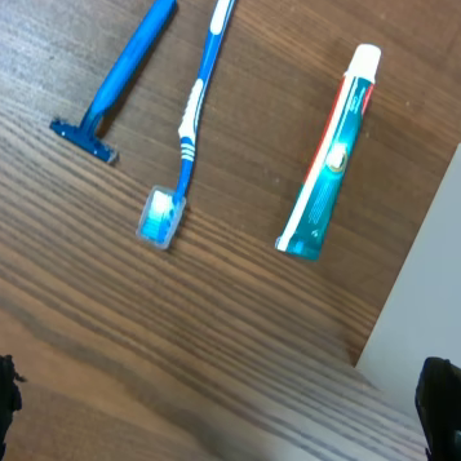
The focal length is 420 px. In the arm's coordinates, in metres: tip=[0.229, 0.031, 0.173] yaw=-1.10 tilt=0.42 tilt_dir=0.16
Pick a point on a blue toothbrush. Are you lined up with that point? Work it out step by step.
Blue toothbrush: at (164, 204)
Where the gripper would land: (178, 263)
Offset right in the image ≈ -0.010 m
Offset up in the image ≈ 0.040 m
Image right, in the arm's axes = (cos(yaw), sin(yaw)) = (cos(-1.10), sin(-1.10)) = (0.454, -0.891)
Image up, in the arm's axes = (-sin(yaw), cos(yaw)) = (0.891, 0.454)
Move = offset right * image right + offset up * image up = -0.010 * (0.454, -0.891) + 0.040 * (0.891, 0.454) = (0.031, 0.027) m
Goal = tip + move = (0.229, 0.031) + (0.031, 0.027) = (0.260, 0.058) m
Distance to move = sqrt(0.031^2 + 0.027^2) = 0.041 m
Lined up (within 0.02 m)? 0.041 >= 0.02, so no
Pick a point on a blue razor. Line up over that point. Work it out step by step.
Blue razor: at (79, 133)
Where the gripper would land: (178, 263)
Offset right in the image ≈ -0.062 m
Offset up in the image ≈ 0.083 m
Image right, in the arm's axes = (cos(yaw), sin(yaw)) = (cos(-1.10), sin(-1.10)) = (0.454, -0.891)
Image up, in the arm's axes = (-sin(yaw), cos(yaw)) = (0.891, 0.454)
Move = offset right * image right + offset up * image up = -0.062 * (0.454, -0.891) + 0.083 * (0.891, 0.454) = (0.046, 0.093) m
Goal = tip + move = (0.229, 0.031) + (0.046, 0.093) = (0.275, 0.124) m
Distance to move = sqrt(0.046^2 + 0.093^2) = 0.104 m
Lined up to begin with (within 0.02 m)? 0.104 >= 0.02, so no
